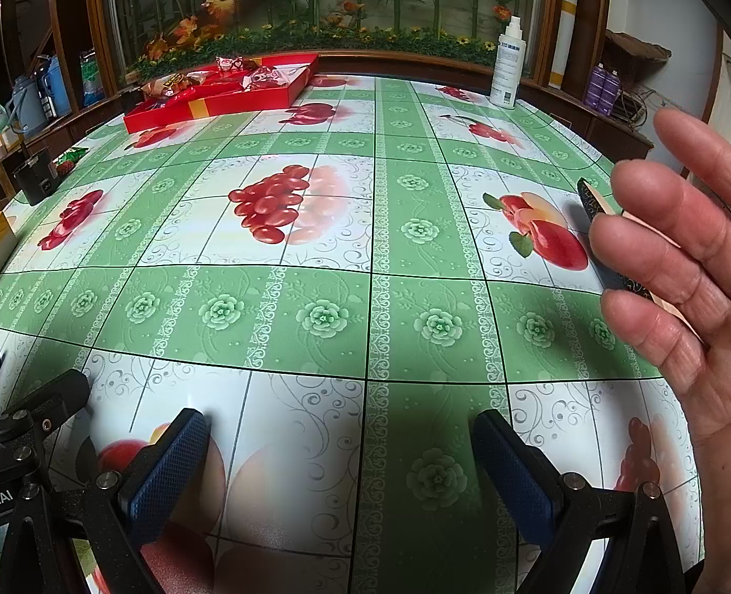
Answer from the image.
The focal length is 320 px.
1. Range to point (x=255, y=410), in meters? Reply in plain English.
The picture puts point (x=255, y=410) at a depth of 0.112 meters.
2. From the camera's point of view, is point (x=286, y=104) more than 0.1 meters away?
yes
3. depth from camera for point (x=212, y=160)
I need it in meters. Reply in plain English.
The depth of point (x=212, y=160) is 0.247 meters.
